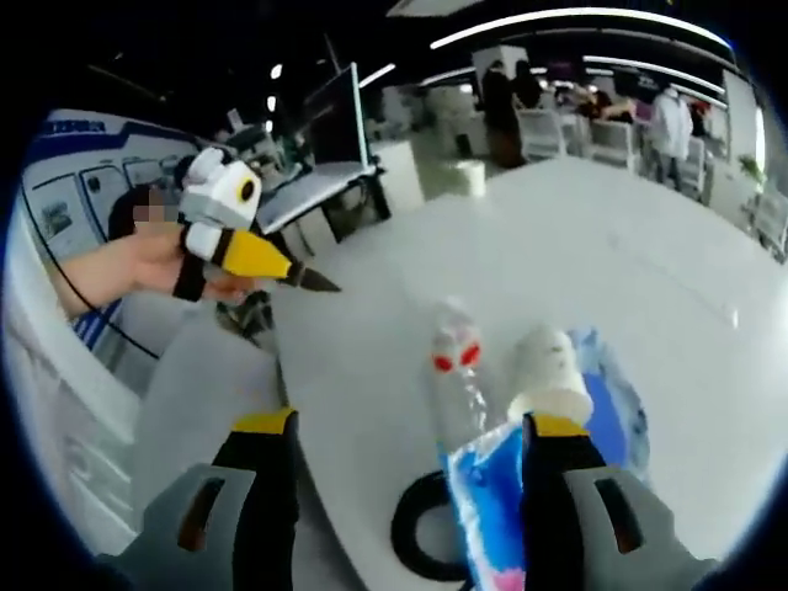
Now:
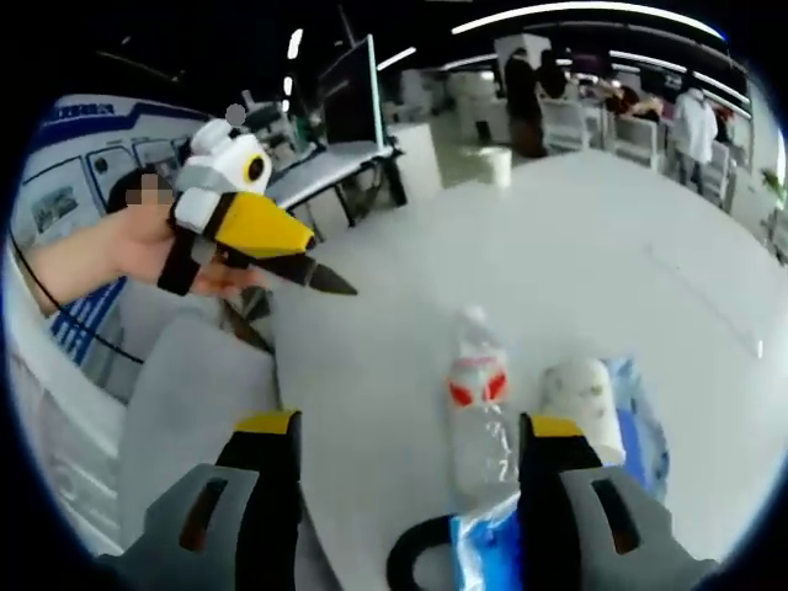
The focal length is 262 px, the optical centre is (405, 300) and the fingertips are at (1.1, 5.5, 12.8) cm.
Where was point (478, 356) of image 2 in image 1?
[457, 338]
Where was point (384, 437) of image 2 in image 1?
[378, 411]
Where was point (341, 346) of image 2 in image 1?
[335, 337]
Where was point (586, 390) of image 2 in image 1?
[548, 350]
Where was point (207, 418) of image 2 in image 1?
[216, 404]
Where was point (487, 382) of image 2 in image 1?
[465, 358]
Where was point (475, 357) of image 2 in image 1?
[455, 339]
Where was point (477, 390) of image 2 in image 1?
[457, 366]
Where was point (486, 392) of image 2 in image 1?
[466, 366]
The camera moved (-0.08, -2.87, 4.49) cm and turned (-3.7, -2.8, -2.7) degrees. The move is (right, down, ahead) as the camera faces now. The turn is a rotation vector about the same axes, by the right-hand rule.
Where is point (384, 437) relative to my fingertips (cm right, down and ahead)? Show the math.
In image 1: (378, 411)
Lens distortion: too large to triangulate
Estimated depth ≈ 22.3 cm
Right of the camera ≈ -2.0 cm
Down from the camera ≈ 13.0 cm
Offset = (right, down, depth) - fingertips = (-2.0, 13.0, 22.3) - (1.1, 5.5, 12.8) = (-3.1, 7.5, 9.5) cm
Would the fingertips close on that exact spot? no
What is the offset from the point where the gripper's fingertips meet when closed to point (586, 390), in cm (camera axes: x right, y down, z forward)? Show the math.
In image 1: (548, 350)
Lens distortion: too large to triangulate
Estimated depth ≈ 14.0 cm
Right of the camera ≈ 12.4 cm
Down from the camera ≈ 6.2 cm
Offset = (right, down, depth) - fingertips = (12.4, 6.2, 14.0) - (1.1, 5.5, 12.8) = (11.3, 0.7, 1.2) cm
Would the fingertips close on that exact spot? no
